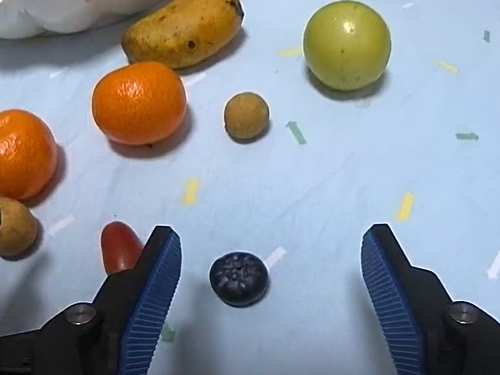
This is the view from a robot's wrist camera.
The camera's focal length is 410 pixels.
Not the length, the width: how wide is the blueberry?

approximately 2.1 cm

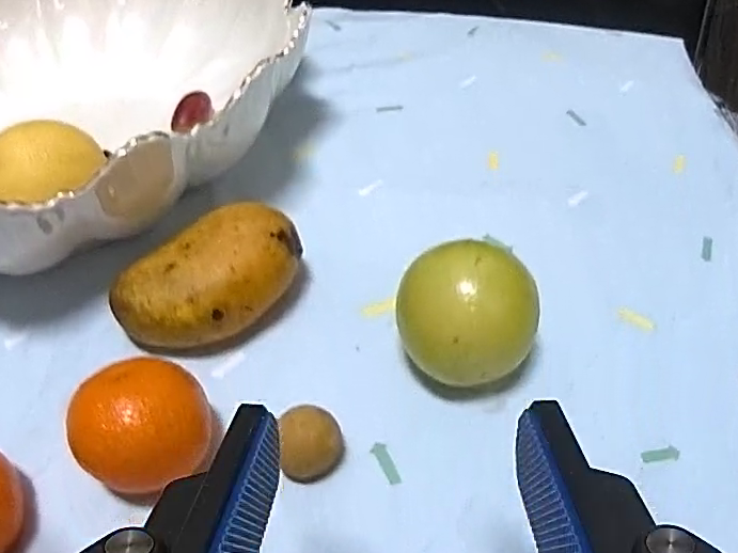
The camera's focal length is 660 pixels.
Not the length, the width: how wide is the green apple?

approximately 4.6 cm

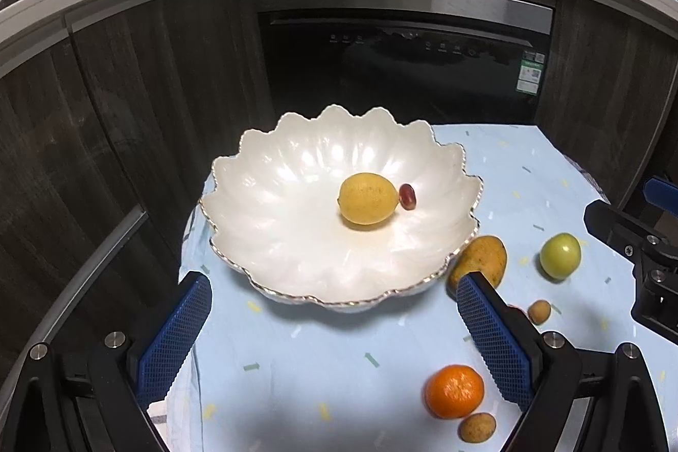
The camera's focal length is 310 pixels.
Not the length, the width: how wide is the yellow lemon?

approximately 6.4 cm

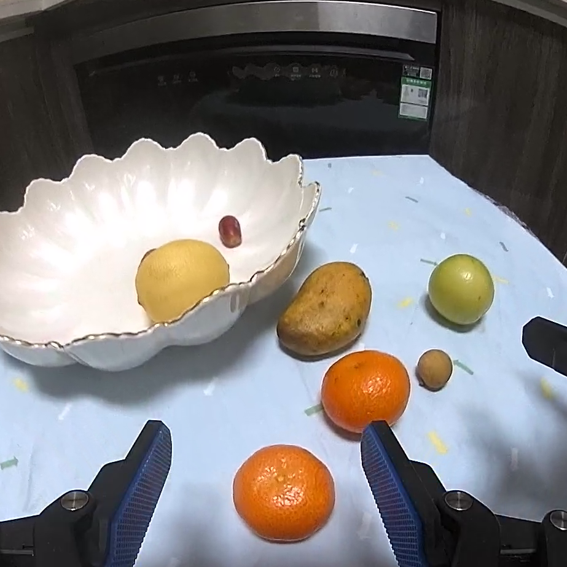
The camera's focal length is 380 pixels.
Not the length, the width: how wide is the mango?

approximately 4.8 cm

